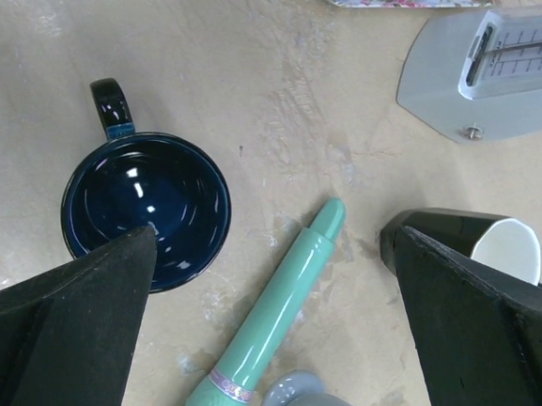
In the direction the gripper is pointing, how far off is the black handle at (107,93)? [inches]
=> 3.9 in
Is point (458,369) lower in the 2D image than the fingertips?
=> Yes
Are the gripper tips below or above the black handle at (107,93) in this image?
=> Below
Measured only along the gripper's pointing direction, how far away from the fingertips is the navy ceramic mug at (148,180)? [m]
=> 0.119 m
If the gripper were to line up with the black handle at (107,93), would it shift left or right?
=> Left
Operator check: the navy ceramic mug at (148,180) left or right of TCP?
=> Left
